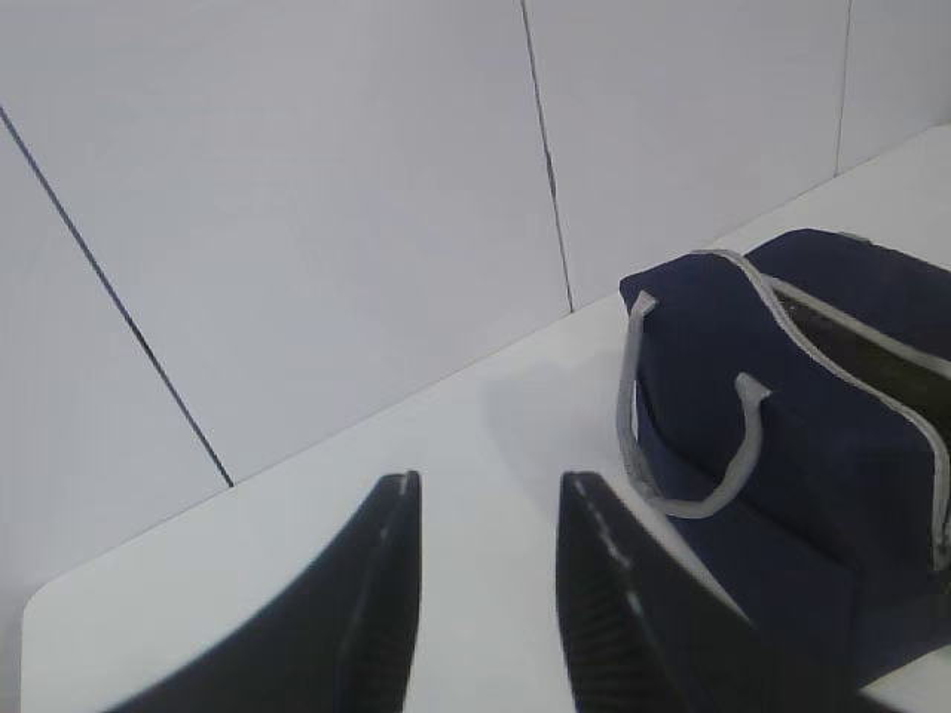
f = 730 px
Q1. fingertips to the right of the navy fabric at pixel <820, 548>?
A1. no

Q2. To bring the grey webbing handle to the grey textured strip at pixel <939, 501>, is the motion to the right or to the left in the image?
A2. right

Q3. In which vertical direction within the image would the gripper move toward the navy fabric at pixel <820, 548>?
A3. down

Q4. In the photo, compared with the navy fabric at pixel <820, 548>, is the grey webbing handle down or up?
A4. up

Q5. On the screen, which way vertically is the grey webbing handle from the grey textured strip? Up or down?
A5. up

